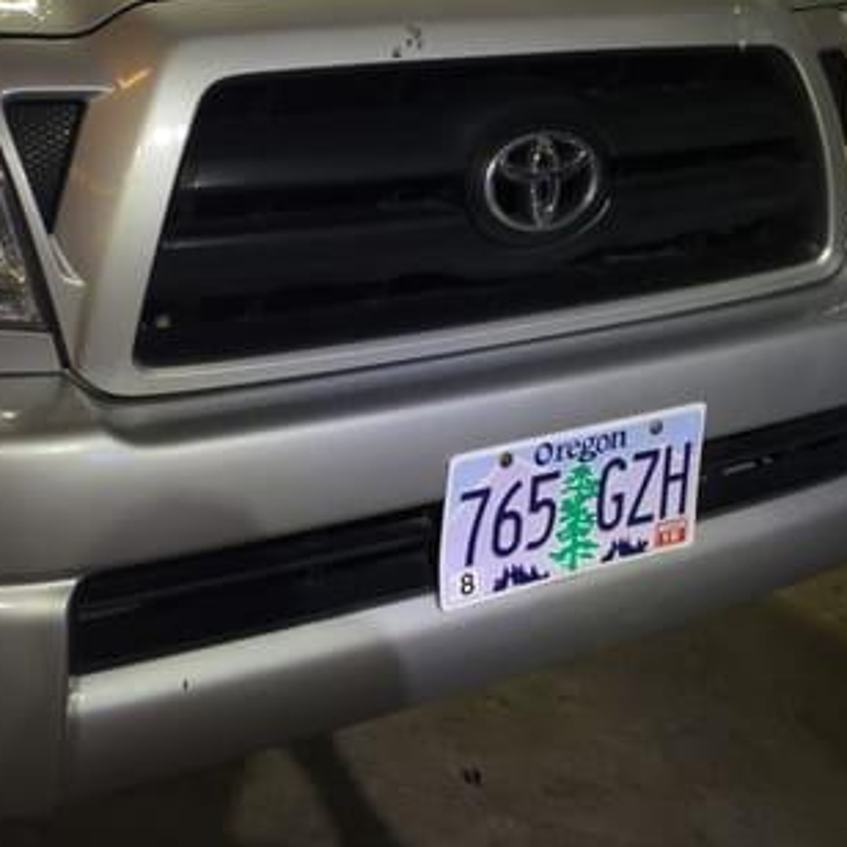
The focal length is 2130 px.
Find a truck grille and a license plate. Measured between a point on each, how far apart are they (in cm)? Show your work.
Truck grille: pixel (413, 188), depth ≈ 204.8 cm
License plate: pixel (570, 504), depth ≈ 209.8 cm
Gap across the image ≈ 34.8 cm
Depth gap = 209.8 - 204.8 = 5.0 cm
Straight-line distance = √(gap across the image² + depth gap²) = √(34.8² + 5.0²) = 35.2 cm
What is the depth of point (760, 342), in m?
2.17
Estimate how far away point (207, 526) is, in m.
1.90
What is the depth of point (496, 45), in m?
2.02
